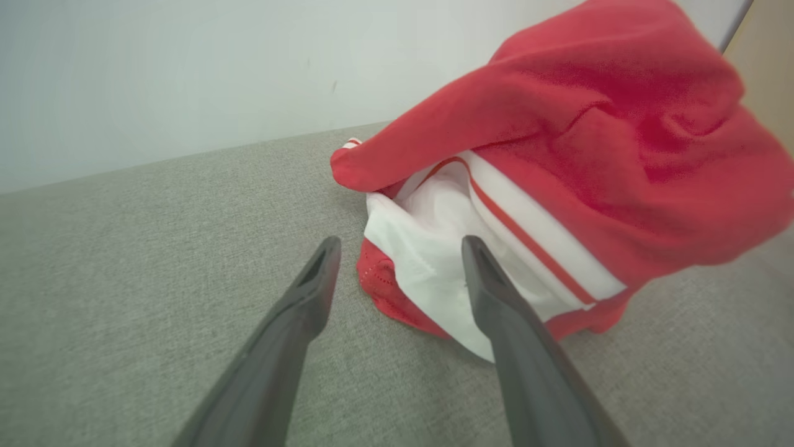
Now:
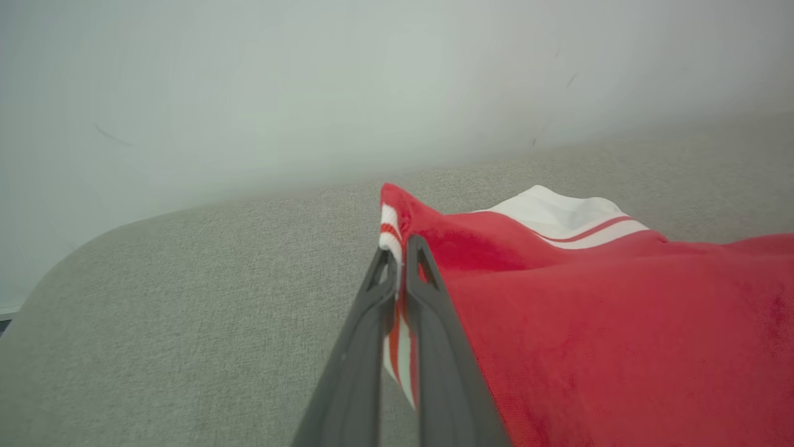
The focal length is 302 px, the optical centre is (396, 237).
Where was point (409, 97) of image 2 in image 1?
[147, 86]
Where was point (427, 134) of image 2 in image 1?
[184, 125]
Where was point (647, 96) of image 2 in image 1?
[400, 82]
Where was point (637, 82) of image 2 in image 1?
[385, 69]
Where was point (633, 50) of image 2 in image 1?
[368, 40]
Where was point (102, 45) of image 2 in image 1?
out of view
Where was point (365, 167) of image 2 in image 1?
[121, 166]
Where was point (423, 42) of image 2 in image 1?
[142, 29]
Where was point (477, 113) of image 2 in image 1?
[234, 101]
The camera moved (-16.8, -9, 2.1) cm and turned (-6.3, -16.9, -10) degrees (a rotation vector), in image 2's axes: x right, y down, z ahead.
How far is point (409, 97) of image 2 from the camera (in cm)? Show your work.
In image 1: (147, 86)
Lens distortion: too large to triangulate
Estimated depth: about 37.4 cm
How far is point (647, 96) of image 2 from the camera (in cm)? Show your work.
In image 1: (400, 82)
Lens distortion: too large to triangulate
Estimated depth: about 42.0 cm
